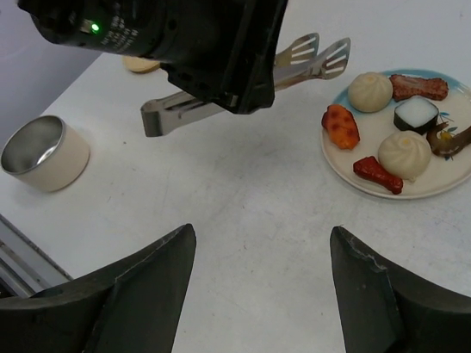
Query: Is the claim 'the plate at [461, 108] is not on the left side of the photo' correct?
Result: Yes
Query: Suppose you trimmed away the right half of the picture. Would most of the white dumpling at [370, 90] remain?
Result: No
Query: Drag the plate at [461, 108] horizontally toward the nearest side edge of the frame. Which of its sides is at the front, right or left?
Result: Right
